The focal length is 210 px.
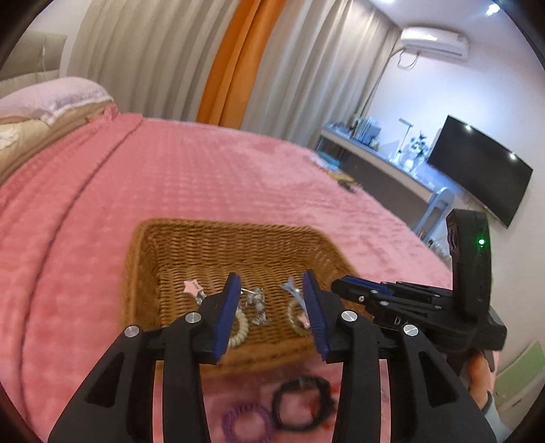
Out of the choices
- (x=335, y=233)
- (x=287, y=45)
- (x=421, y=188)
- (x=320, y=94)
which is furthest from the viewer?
(x=320, y=94)

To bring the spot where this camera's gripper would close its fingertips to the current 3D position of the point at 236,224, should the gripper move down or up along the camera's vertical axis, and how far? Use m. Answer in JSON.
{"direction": "up", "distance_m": 0.037}

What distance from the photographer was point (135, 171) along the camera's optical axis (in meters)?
0.430

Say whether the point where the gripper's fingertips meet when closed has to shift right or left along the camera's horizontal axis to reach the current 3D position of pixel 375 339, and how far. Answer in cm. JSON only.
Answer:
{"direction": "right", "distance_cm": 3.7}

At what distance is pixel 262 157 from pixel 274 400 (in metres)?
0.835

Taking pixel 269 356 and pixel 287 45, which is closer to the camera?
pixel 269 356

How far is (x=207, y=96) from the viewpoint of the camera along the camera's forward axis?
58.17 inches

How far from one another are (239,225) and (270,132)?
1.859 metres

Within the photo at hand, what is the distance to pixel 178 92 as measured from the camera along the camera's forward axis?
133.2cm

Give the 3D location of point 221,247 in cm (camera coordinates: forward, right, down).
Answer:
(28.1, -7.0, 3.0)

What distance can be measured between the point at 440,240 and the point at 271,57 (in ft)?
7.298

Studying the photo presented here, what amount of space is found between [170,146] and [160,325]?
2.130ft

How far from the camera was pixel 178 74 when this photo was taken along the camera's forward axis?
123.8 cm

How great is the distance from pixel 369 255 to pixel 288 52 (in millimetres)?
1930

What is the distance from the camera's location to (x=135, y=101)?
4.009ft

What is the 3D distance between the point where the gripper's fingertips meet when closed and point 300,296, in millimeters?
142

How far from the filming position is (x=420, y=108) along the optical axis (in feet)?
4.793

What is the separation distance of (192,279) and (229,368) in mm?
139

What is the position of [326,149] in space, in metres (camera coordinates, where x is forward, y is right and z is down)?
(2.213, 0.607, -0.861)

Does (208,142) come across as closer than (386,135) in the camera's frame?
Yes

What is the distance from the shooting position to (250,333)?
0.211 m

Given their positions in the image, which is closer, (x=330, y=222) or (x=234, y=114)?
(x=330, y=222)

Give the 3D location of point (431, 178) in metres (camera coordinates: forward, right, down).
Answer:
(1.461, 1.442, -0.426)

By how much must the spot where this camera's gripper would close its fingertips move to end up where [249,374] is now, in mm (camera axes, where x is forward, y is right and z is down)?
(48, -24, 121)

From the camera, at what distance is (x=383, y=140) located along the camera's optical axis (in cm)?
191.8

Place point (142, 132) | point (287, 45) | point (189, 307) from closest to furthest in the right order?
point (189, 307)
point (142, 132)
point (287, 45)

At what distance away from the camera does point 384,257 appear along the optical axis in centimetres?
47.9
